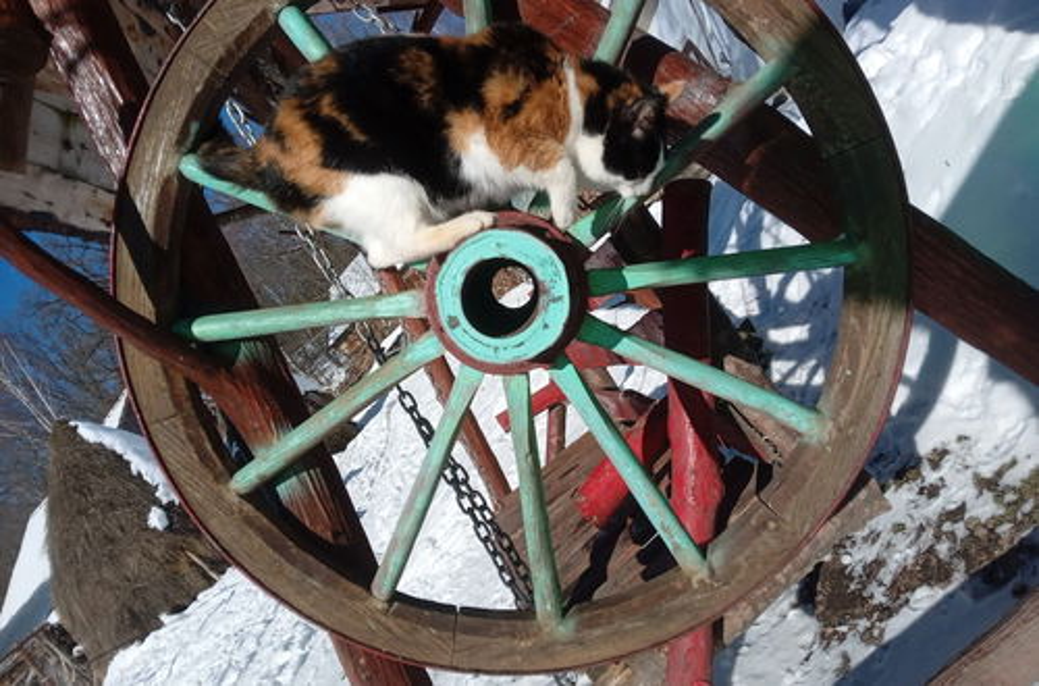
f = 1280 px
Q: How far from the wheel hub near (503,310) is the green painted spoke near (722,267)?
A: about 0.22 m
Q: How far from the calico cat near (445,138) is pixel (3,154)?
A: about 0.55 m
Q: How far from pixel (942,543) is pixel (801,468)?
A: about 0.80 m
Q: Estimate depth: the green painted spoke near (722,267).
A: about 1.23 m
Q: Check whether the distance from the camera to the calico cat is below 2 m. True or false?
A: true
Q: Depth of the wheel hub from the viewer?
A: about 1.29 m
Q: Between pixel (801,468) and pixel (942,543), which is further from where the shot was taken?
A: pixel (942,543)
